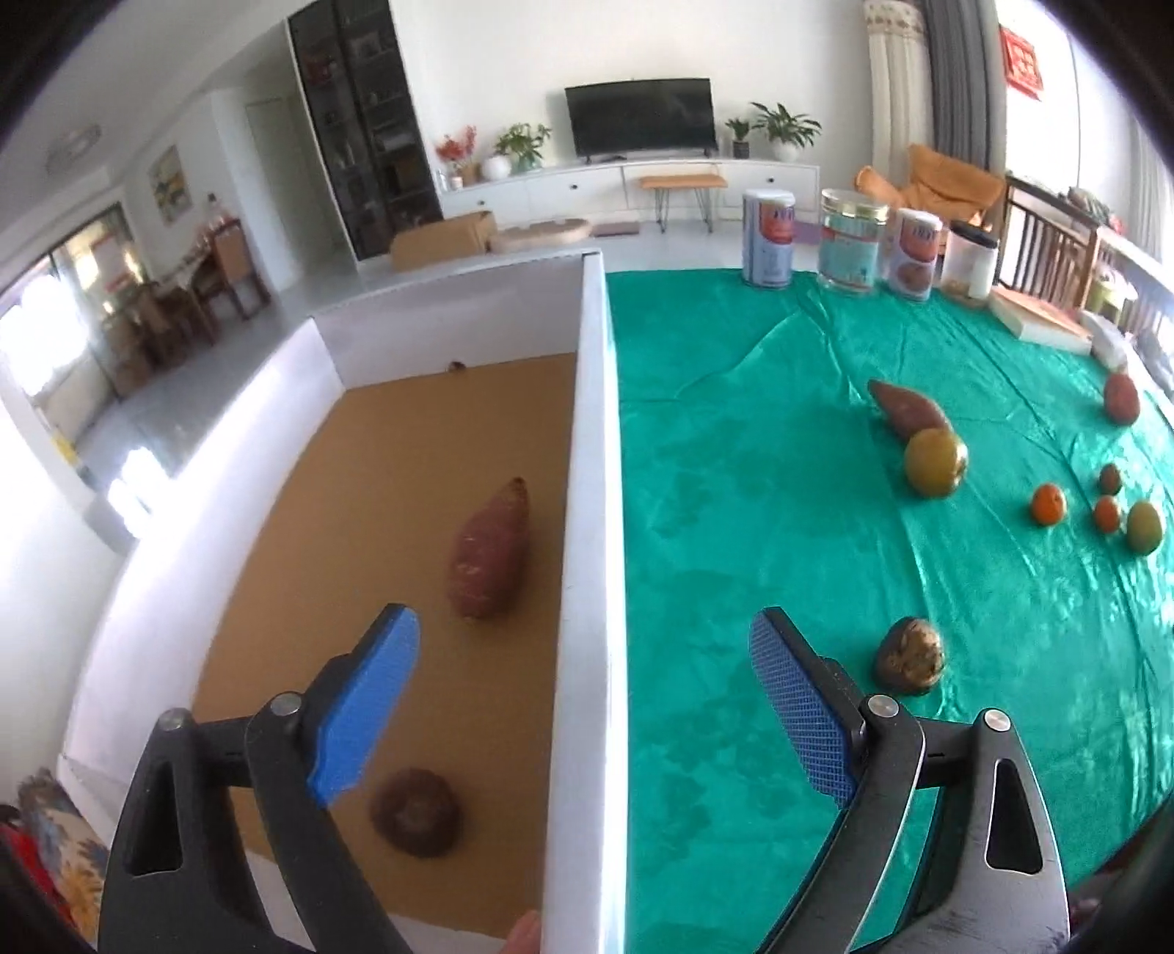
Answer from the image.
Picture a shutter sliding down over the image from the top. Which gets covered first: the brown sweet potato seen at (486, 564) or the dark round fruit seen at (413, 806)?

The brown sweet potato

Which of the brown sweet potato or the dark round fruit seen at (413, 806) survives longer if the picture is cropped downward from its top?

The dark round fruit

